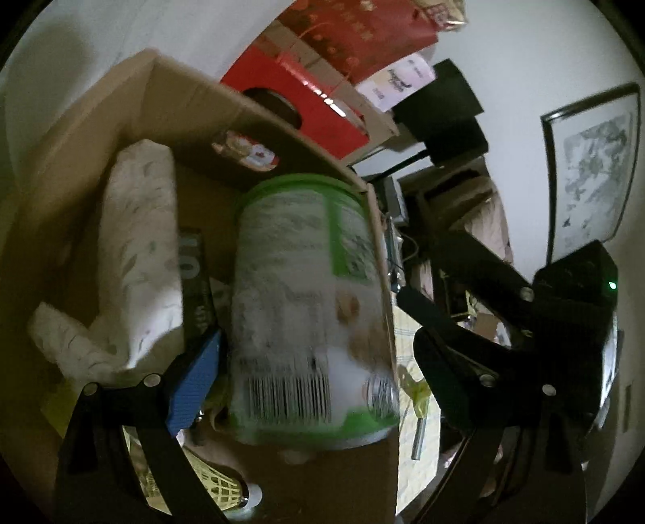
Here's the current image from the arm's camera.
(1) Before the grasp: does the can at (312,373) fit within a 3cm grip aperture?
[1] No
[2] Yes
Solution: [1] No
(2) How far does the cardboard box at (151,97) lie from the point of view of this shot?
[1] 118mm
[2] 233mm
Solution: [1] 118mm
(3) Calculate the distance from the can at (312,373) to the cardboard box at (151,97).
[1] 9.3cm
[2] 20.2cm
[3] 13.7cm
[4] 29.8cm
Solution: [2] 20.2cm
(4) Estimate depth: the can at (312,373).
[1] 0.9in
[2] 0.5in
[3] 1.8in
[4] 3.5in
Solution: [4] 3.5in
